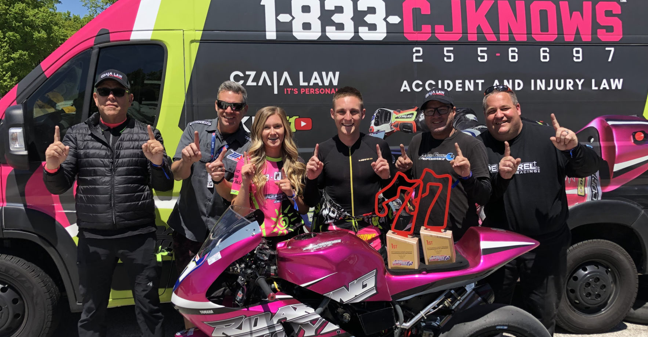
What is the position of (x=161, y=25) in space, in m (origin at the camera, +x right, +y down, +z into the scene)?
(-1.20, -1.06, 3.12)

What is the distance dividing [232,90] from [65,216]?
160 centimetres

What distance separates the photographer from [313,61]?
3208mm

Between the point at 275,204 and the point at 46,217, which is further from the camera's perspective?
the point at 46,217

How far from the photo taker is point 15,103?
120 inches

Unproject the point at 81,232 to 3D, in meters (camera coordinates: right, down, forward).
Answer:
(-1.55, 0.41, 2.68)

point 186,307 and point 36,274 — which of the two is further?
point 36,274

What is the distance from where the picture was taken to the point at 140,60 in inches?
124

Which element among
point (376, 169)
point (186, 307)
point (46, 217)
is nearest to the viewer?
point (186, 307)

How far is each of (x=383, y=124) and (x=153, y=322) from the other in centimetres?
216

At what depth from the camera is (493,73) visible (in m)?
3.30

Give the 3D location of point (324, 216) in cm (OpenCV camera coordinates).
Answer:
(0, 30, 259)

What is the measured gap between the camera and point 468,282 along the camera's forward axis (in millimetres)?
2220

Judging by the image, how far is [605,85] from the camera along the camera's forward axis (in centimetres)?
333

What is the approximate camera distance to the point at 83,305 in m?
2.67

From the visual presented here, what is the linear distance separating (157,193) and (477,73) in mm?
2669

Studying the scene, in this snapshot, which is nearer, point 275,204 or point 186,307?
point 186,307

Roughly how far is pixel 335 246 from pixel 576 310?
262cm

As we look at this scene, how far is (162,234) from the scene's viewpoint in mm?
3193

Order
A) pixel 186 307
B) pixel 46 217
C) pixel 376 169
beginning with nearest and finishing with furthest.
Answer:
pixel 186 307, pixel 376 169, pixel 46 217

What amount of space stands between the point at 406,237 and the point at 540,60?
6.92 feet

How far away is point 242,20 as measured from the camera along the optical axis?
10.3ft

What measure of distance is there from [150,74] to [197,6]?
624 mm
